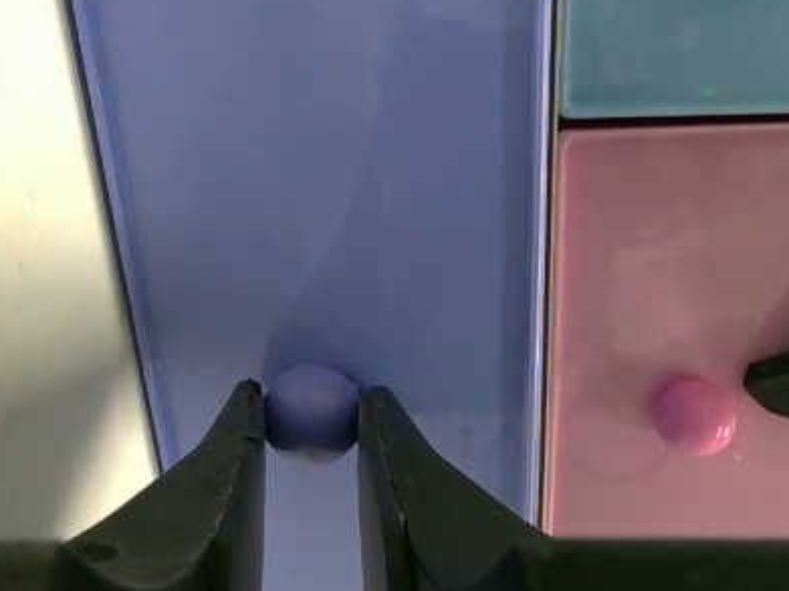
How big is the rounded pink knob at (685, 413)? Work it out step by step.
True span: about 2.0 cm
Edges: (655, 401), (734, 432)
Apparent span = sqrt((734 - 655)^2 + (432 - 401)^2) = 85 px
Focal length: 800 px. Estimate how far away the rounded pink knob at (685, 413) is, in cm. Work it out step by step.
Distance = focal length * true span / apparent span = 800 * 2.0 / 85 = 18.8 cm
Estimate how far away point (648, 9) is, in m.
0.159
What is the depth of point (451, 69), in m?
0.127
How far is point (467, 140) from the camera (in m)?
0.131
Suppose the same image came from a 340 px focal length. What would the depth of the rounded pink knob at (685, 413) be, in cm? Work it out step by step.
Distance = focal length * true span / apparent span = 340 * 2.0 / 85 = 8.0 cm
